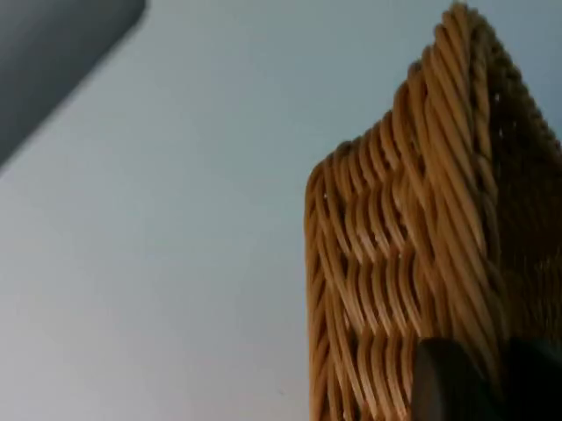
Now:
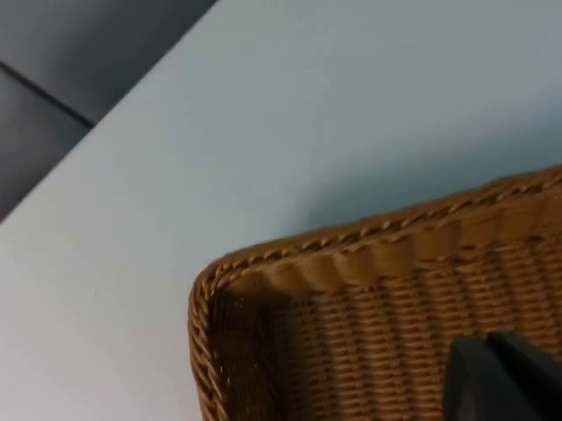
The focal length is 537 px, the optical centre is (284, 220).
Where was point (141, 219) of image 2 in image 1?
[12, 299]
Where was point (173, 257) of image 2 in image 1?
[46, 330]
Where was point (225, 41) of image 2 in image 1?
[90, 136]
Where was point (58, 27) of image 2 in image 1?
out of view
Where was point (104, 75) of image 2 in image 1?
out of view
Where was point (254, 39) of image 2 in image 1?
[117, 133]
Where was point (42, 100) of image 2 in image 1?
out of view
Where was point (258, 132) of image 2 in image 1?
[125, 208]
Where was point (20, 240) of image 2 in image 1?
out of view
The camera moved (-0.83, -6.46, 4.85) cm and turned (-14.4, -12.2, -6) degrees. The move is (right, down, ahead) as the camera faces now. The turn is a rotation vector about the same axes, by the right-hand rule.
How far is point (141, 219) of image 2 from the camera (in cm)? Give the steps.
Match in image 1: (12, 299)
Lens distortion: small
With the camera's turn undone = (12, 299) rotated by (14.4, 12.2, 6) degrees = (144, 141)
Parallax in y = 141 − 219 = -78 px
Pixels from centre = 141 − 220 = -79 px
Depth = (focal length × move down − pixels from centre × move ahead) / parallax = (537 × (-6.46) − (-79) × 4.85) / (-78) = (-3469.02 − (-383.15)) / (-78) = -3085.87 / (-78) = 39.6 cm
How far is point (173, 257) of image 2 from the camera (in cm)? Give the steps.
Match in image 1: (46, 330)
Lens distortion: small
With the camera's turn undone = (46, 330) rotated by (14.4, 12.2, 6) degrees = (173, 173)
Parallax in y = 173 − 257 = -84 px
Pixels from centre = 173 − 220 = -47 px
Depth = (focal length × move down − pixels from centre × move ahead) / parallax = (537 × (-6.46) − (-47) × 4.85) / (-84) = (-3469.02 − (-227.95)) / (-84) = -3241.07 / (-84) = 38.6 cm
